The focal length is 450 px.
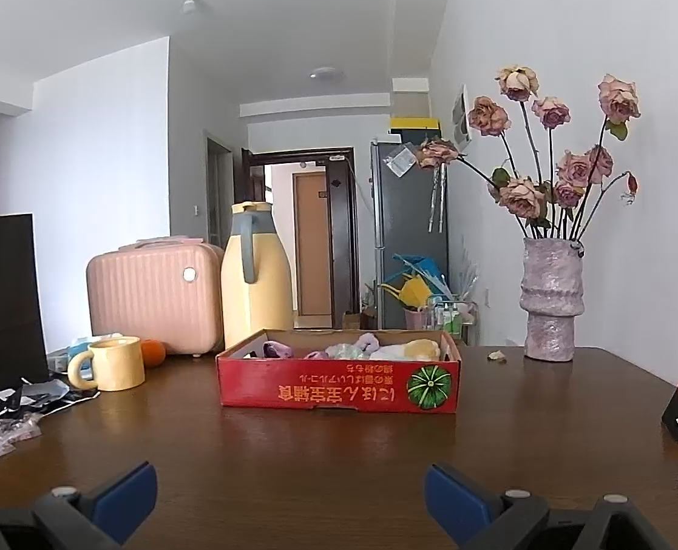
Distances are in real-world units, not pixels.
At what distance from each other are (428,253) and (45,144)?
3209 mm

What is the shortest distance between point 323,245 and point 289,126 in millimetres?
1491

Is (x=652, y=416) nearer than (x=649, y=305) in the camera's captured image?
Yes

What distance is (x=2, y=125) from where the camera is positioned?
10.100 ft

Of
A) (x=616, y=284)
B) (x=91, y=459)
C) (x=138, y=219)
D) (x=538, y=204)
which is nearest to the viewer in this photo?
(x=91, y=459)

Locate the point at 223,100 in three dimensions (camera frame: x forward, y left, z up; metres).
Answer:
(4.237, 1.101, 1.801)

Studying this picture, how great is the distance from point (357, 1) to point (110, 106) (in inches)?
76.89

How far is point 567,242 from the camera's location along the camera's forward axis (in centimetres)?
78.5

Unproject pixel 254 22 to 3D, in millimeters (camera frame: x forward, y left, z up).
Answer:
(2938, 560, 1905)

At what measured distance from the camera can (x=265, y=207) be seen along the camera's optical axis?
854 mm

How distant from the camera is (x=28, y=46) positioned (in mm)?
2475

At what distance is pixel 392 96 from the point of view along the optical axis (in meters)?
4.053

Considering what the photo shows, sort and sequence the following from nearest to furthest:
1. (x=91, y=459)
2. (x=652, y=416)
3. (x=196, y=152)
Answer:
(x=91, y=459), (x=652, y=416), (x=196, y=152)

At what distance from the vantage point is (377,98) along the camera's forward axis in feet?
15.382

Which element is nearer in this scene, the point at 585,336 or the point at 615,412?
the point at 615,412

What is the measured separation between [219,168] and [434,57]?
2275mm

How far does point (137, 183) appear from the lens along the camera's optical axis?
9.883 ft

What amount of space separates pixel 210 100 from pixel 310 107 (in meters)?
1.248

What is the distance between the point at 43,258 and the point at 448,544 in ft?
12.338

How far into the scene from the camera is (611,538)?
69 mm

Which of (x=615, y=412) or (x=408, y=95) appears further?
(x=408, y=95)

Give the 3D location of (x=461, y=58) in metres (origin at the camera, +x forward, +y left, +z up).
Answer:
(2.365, -0.727, 1.289)

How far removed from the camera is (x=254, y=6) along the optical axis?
269.7 cm
